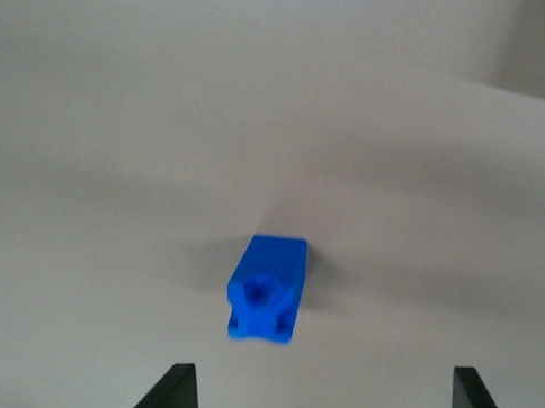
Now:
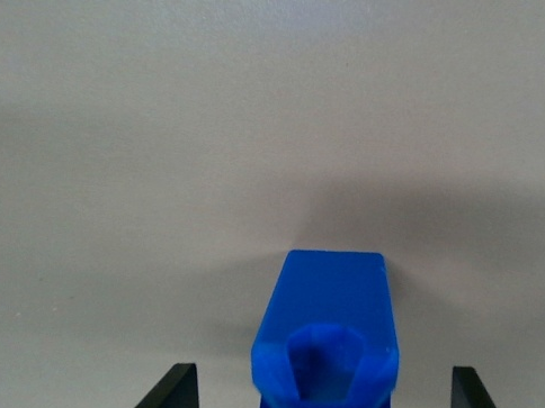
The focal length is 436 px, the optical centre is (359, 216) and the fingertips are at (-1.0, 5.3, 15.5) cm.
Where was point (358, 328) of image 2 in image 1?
[278, 278]
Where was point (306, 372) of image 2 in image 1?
[252, 296]
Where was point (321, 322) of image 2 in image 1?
[261, 275]
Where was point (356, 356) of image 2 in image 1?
[274, 290]
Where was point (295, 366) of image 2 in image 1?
[246, 293]
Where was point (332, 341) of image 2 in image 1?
[266, 284]
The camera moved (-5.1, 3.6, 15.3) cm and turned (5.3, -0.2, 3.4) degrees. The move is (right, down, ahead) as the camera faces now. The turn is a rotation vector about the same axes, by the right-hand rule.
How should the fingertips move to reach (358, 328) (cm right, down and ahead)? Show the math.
Match in image 1: (278, 278)
Lens distortion: small
With the camera's turn undone = (278, 278) rotated by (-5.3, 0.2, -3.4) degrees = (283, 325)
Disparity in x = 283 - 358 = -75 px
Pixels from centre = 283 - 359 = -76 px
Depth = (focal length * move right - pixels from centre * move ahead) / disparity = (436 * (-5.1) - (-76) * 15.3) / (-75) = (-2223.6 - (-1162.8)) / (-75) = -1060.8 / (-75) = 14.1 cm
Right of the camera = (x - centre x) * depth / focal length = (358 - 359) * 14.1 / 436 = 0.0 cm
Down from the camera = (y - centre y) * depth / focal length = (328 - 216) * 14.1 / 436 = 3.6 cm
From the fingertips = (right, down, depth) - fingertips = (0.0, 3.6, 14.1) - (-1.0, 5.3, 15.5) = (1.0, -1.7, -1.4) cm
Between the fingers? no
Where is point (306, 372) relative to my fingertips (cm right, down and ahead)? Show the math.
Match in image 1: (252, 296)
Lens distortion: small
With the camera's turn undone = (252, 296) rotated by (-5.3, 0.2, -3.4) degrees = (257, 345)
Disparity in x = 257 - 306 = -49 px
Pixels from centre = 257 - 359 = -102 px
Depth = (focal length * move right - pixels from centre * move ahead) / disparity = (436 * (-5.1) - (-102) * 15.3) / (-49) = (-2223.6 - (-1560.6)) / (-49) = -663 / (-49) = 13.5 cm
Right of the camera = (x - centre x) * depth / focal length = (306 - 359) * 13.5 / 436 = -1.6 cm
Down from the camera = (y - centre y) * depth / focal length = (372 - 216) * 13.5 / 436 = 4.8 cm
From the fingertips = (right, down, depth) - fingertips = (-1.6, 4.8, 13.5) - (-1.0, 5.3, 15.5) = (-0.6, -0.5, -2.0) cm
Between the fingers? yes
